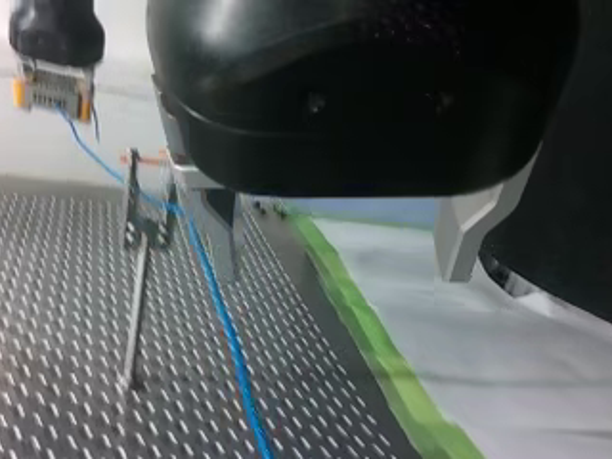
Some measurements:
3D dist pixel (528,238) to pixel (217,406):
55.3 centimeters
pixel (127,27) depth:
124.6 centimeters
pixel (528,238) range from camera:
80.4 centimeters
lens-to-pixel (67,127) distance:
112.8 centimeters
